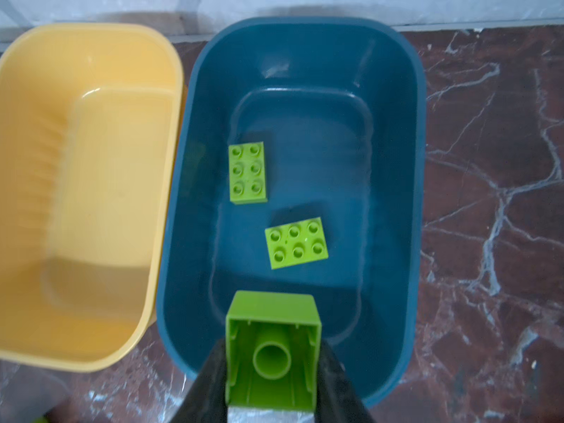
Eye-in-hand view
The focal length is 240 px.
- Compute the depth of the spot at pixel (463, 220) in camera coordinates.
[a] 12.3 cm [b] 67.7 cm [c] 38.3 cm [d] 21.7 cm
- [d] 21.7 cm
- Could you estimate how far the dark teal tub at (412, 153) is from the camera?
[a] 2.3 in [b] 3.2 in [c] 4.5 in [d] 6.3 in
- [d] 6.3 in
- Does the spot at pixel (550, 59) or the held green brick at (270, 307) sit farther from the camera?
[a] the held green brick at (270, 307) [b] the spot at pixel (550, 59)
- [b] the spot at pixel (550, 59)
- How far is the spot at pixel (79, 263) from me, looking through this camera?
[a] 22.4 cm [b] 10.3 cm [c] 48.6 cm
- [a] 22.4 cm
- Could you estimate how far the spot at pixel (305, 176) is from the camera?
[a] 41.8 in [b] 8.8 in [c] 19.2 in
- [b] 8.8 in
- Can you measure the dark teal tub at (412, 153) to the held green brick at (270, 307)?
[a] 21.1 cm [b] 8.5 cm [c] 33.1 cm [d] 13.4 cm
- [d] 13.4 cm
